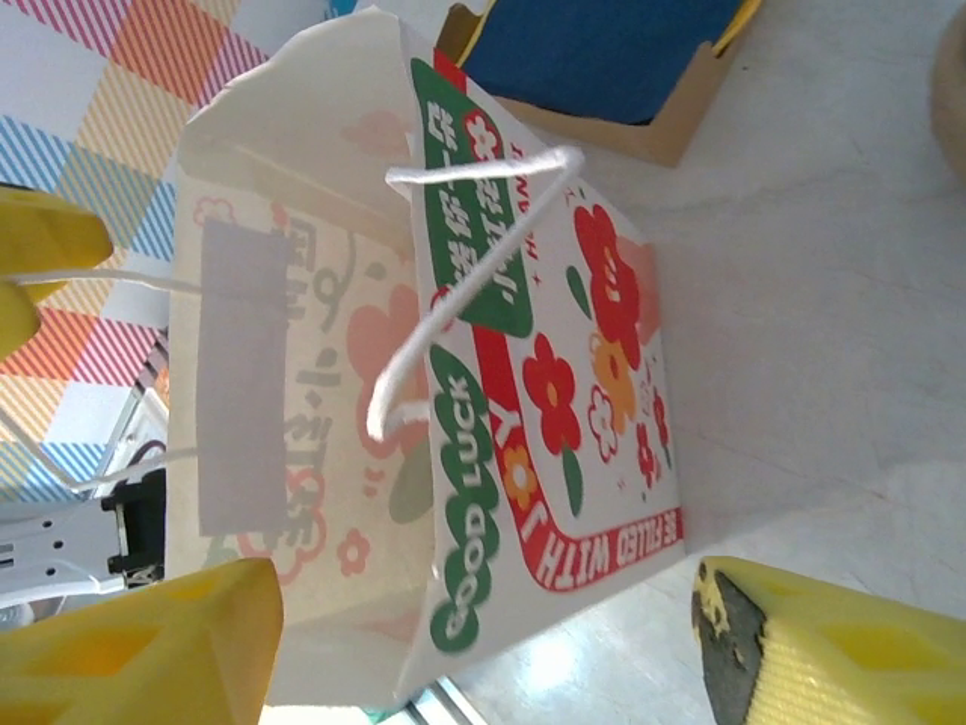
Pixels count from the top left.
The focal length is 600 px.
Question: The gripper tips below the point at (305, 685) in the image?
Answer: no

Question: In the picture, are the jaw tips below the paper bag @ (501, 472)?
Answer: yes

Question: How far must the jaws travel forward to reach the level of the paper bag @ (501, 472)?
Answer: roughly 86 mm

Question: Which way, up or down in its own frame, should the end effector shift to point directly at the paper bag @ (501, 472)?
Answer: down

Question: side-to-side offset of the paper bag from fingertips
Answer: right by 6 mm

